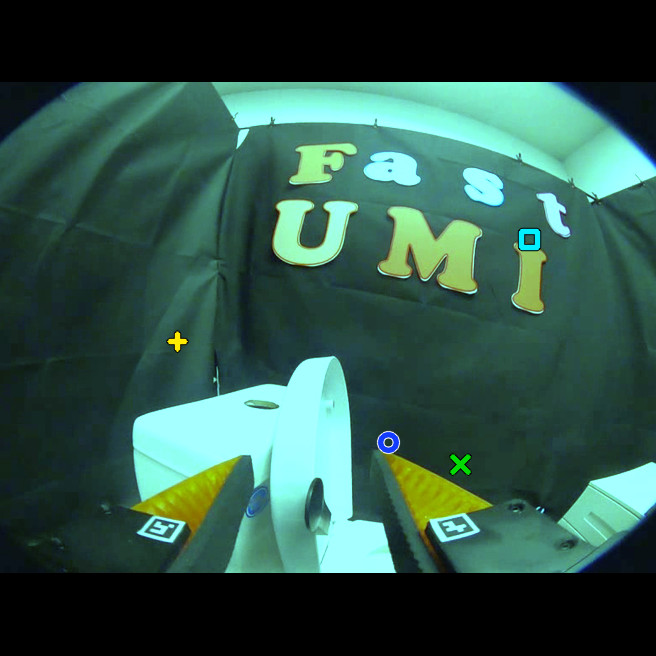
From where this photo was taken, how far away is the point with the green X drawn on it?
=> 88.7 centimetres
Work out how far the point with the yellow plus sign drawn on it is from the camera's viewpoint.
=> 95.3 centimetres
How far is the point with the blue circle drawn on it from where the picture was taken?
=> 96.0 centimetres
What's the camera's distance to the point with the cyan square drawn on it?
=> 93.5 centimetres
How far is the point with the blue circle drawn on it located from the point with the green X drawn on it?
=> 33.1 centimetres
